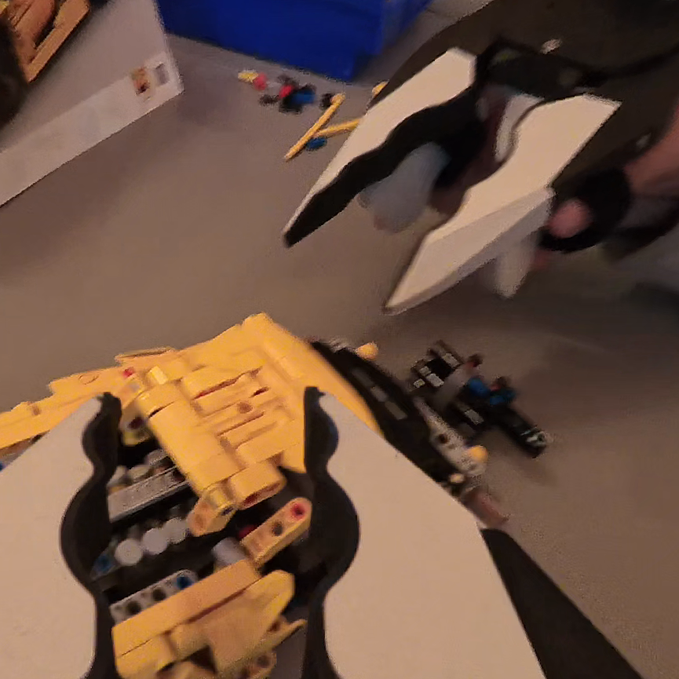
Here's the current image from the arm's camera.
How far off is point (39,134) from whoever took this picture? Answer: 381 mm.
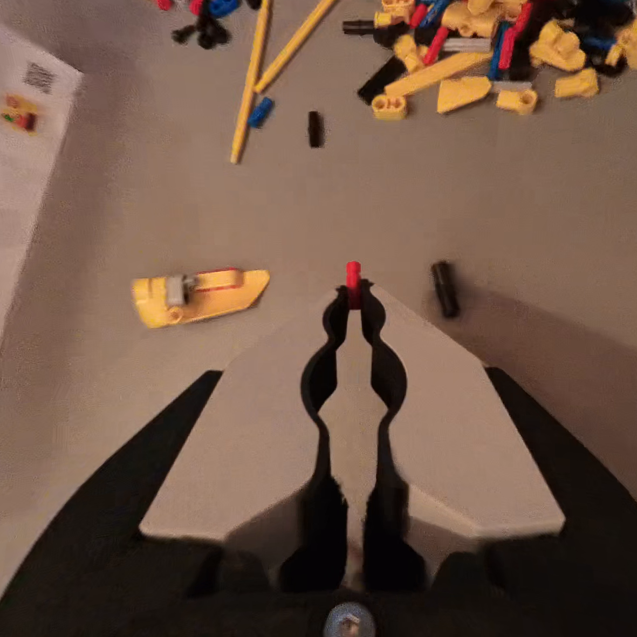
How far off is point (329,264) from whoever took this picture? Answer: 207 mm.
